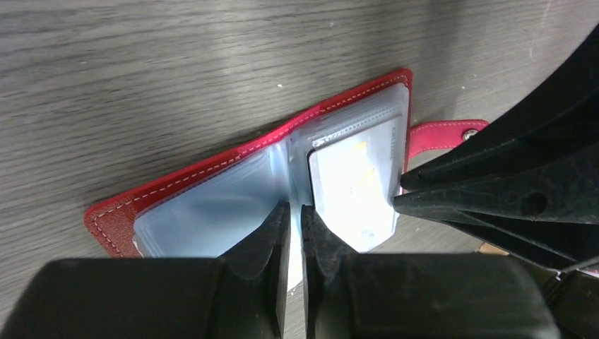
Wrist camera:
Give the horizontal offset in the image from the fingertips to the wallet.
0.6 inches to the right.
